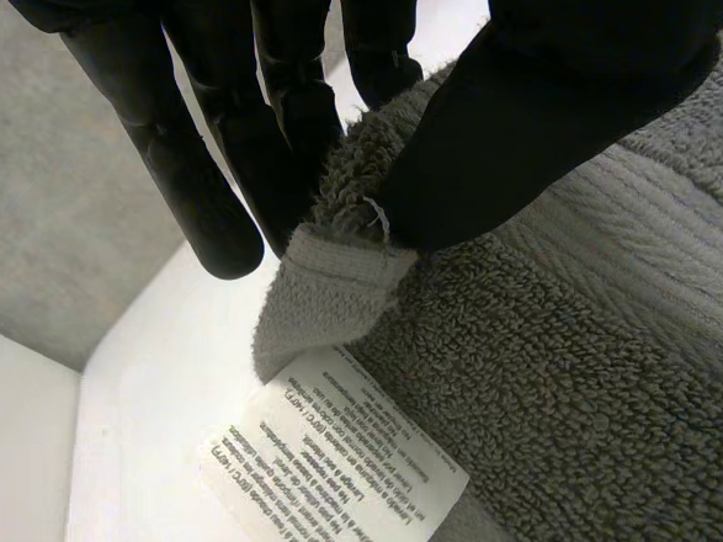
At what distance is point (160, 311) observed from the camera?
52.6 cm

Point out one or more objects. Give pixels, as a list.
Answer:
- white care label (335, 477)
- towel (580, 380)

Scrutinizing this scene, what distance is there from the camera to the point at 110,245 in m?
0.57

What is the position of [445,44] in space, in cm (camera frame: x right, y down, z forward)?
(7.7, -20.8, 44.4)

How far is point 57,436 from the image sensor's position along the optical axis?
0.46m

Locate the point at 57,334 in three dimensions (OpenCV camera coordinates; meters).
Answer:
(-0.367, 0.077, 0.578)

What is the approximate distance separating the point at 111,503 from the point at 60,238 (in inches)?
13.00

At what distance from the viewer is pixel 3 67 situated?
48.3 centimetres

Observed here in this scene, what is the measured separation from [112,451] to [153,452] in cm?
7.0

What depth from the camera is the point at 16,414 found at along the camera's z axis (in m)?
0.45

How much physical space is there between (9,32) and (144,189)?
7.63 inches

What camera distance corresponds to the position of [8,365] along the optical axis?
50.2 cm

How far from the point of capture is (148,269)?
1.977 feet

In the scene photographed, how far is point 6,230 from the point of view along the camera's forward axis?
1.721ft

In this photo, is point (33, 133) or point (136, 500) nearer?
point (136, 500)

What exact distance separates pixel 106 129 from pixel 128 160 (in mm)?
39

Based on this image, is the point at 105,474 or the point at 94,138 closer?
the point at 105,474

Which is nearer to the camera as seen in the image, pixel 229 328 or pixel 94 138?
pixel 229 328
